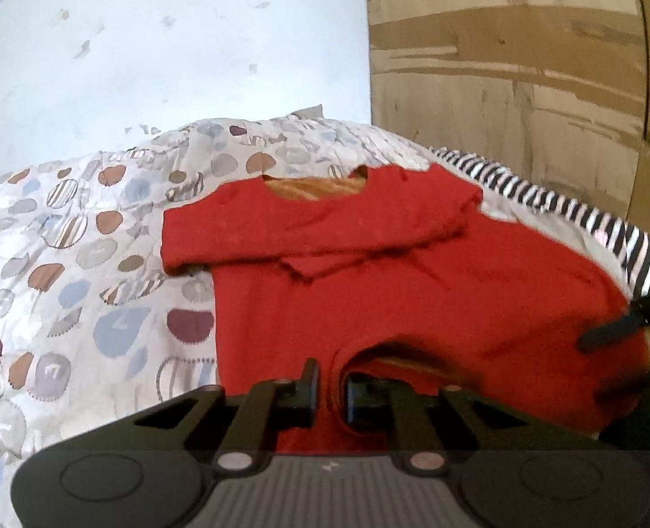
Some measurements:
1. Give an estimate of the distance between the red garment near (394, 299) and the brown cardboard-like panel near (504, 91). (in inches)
38.5 inches
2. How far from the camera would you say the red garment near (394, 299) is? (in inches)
10.6 inches
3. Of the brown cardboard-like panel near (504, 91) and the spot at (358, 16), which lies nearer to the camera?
The brown cardboard-like panel near (504, 91)
